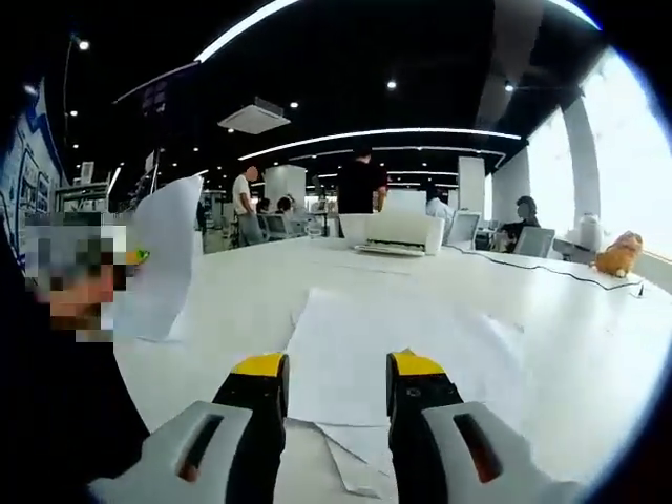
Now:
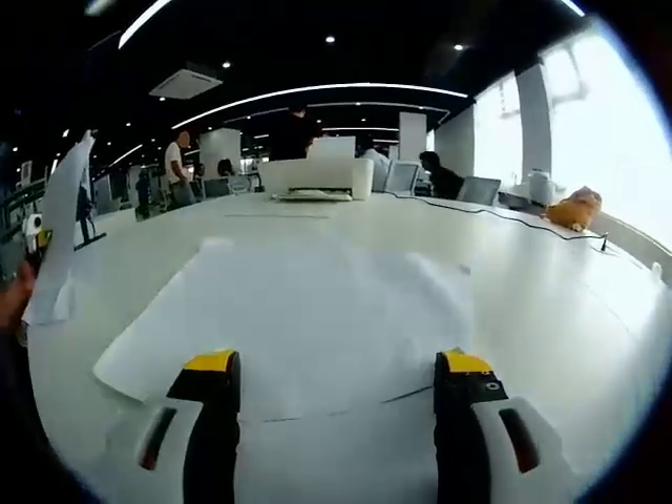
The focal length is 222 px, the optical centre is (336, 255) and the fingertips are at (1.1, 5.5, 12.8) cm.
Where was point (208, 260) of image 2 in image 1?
[320, 311]
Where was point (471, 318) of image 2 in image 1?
[524, 372]
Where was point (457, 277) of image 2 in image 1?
[513, 335]
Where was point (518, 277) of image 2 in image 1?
[565, 333]
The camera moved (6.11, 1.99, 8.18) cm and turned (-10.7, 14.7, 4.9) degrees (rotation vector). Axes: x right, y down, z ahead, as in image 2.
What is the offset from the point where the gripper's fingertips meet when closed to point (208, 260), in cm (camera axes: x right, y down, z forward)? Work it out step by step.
Match in image 1: (320, 311)
Lens distortion: too large to triangulate
Depth by eye ≈ 25.7 cm
Right of the camera ≈ -16.9 cm
Down from the camera ≈ 0.7 cm
From the fingertips = (right, down, depth) - fingertips = (-16.9, 0.7, 25.7) - (1.1, 5.5, 12.8) = (-18.0, -4.8, 12.9) cm
Would closing now pinch that exact spot? no
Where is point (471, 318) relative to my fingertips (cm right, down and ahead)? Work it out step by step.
Match in image 1: (524, 372)
Lens distortion: too large to triangulate
Depth by eye ≈ 14.8 cm
Right of the camera ≈ 10.8 cm
Down from the camera ≈ 5.1 cm
From the fingertips = (right, down, depth) - fingertips = (10.8, 5.1, 14.8) - (1.1, 5.5, 12.8) = (9.7, -0.4, 2.0) cm
Would closing now pinch that exact spot? no
